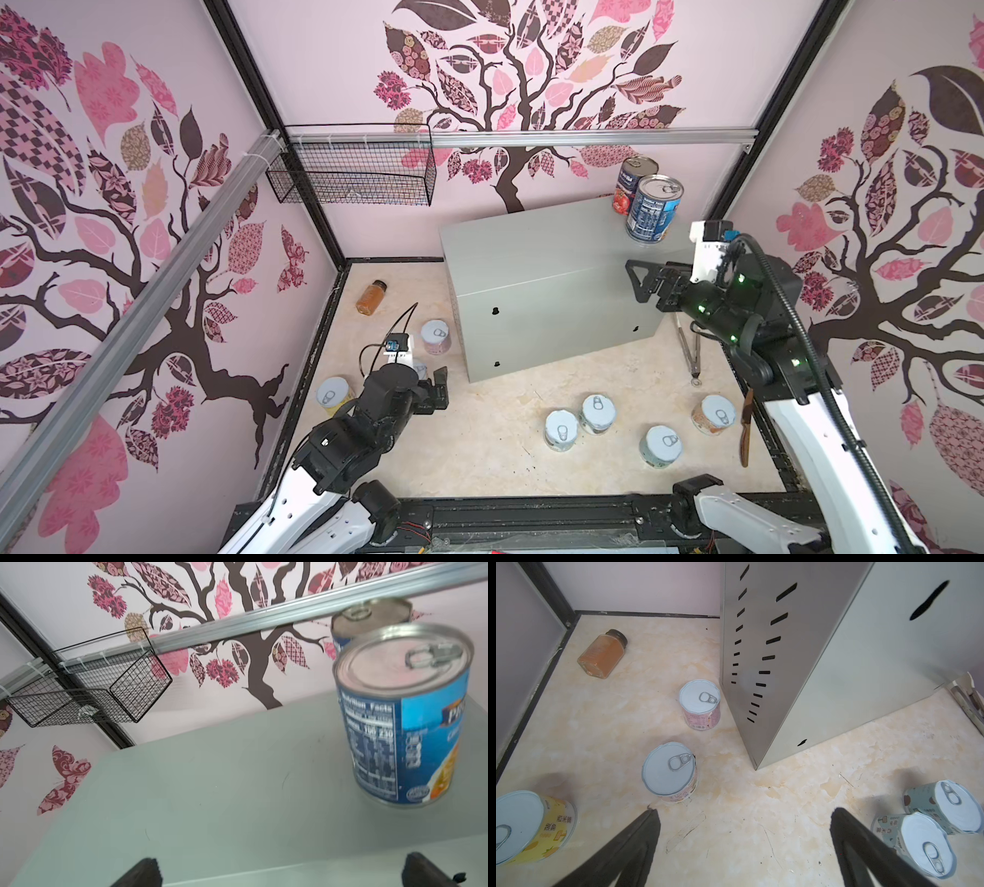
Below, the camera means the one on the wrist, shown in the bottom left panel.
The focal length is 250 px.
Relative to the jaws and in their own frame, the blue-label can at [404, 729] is three inches to the right, one inch up and three inches forward.
